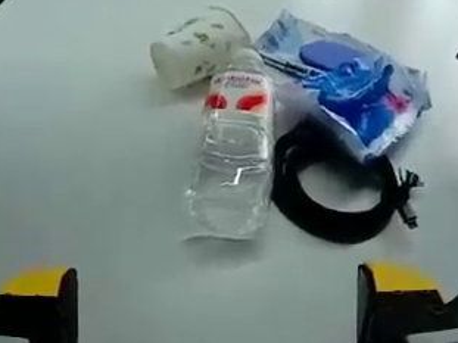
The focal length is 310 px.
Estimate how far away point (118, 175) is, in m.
0.23
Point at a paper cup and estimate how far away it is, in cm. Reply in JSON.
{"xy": [193, 52], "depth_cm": 27.8}
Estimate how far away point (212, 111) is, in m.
0.21
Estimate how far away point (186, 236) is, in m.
0.20
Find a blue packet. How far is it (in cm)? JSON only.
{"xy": [370, 99], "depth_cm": 25.7}
